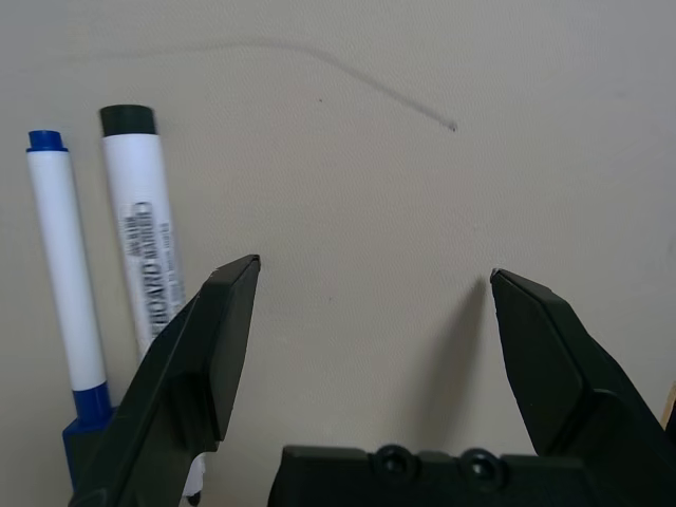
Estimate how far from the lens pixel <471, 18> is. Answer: ~124 millimeters.
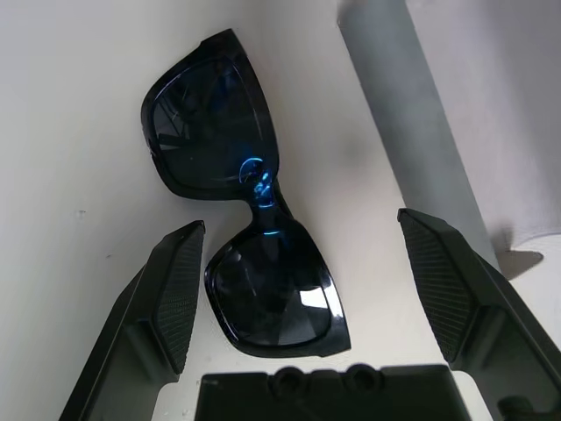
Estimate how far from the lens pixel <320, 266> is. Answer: ~135 millimeters.
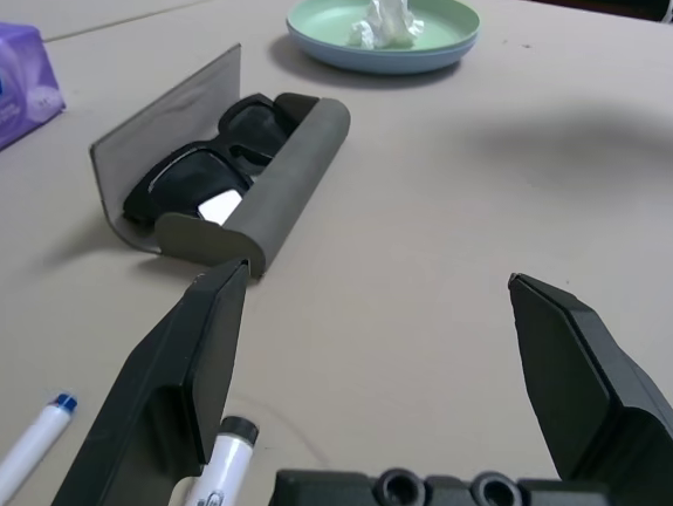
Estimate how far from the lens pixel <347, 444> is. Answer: ~157 millimeters.
